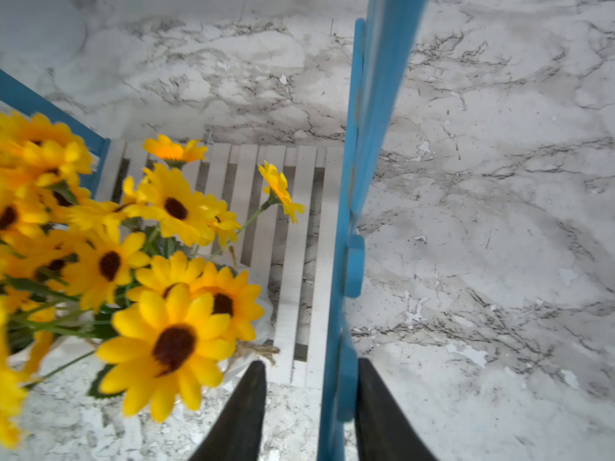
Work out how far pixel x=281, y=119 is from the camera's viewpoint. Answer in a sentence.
It's 29.8 cm away.
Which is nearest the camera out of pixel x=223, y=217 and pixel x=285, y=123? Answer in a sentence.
Pixel x=223, y=217 is the nearer one.
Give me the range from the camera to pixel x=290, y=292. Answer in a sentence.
The camera is 25.2 cm from pixel x=290, y=292.
